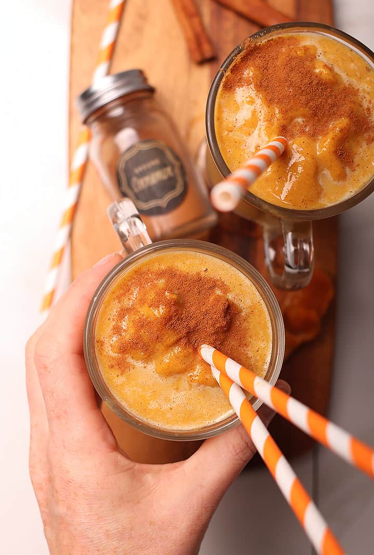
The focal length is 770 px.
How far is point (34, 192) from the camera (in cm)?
44.3
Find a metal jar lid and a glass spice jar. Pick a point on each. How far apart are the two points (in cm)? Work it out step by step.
Metal jar lid: at (111, 90), depth ≈ 38.6 cm
Glass spice jar: at (144, 156), depth ≈ 40.0 cm
Difference in the image plane ≈ 3.4 cm
Depth difference = 40.0 - 38.6 = 1.4 cm
Straight-line distance = sqrt(difference in the image plane^2 + depth difference^2) = sqrt(3.4^2 + 1.4^2) = 3.7 cm
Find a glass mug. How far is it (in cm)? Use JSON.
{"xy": [145, 252], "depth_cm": 32.9}
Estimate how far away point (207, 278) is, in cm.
33.0
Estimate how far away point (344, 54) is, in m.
0.332
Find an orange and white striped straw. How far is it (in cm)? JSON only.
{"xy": [245, 176], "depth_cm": 26.0}
